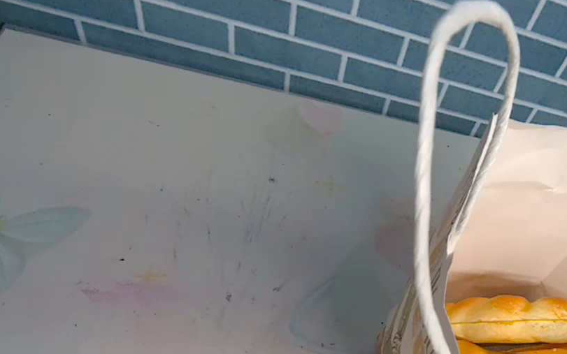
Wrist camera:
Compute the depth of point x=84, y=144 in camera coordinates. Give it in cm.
53.4 centimetres

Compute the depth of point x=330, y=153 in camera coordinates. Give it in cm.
55.6 centimetres

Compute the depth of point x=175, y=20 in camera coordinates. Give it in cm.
59.6 centimetres

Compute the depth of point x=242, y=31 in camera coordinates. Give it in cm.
58.7 centimetres

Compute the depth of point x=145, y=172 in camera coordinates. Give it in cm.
52.4 centimetres

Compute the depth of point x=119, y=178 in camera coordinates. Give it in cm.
51.7 centimetres

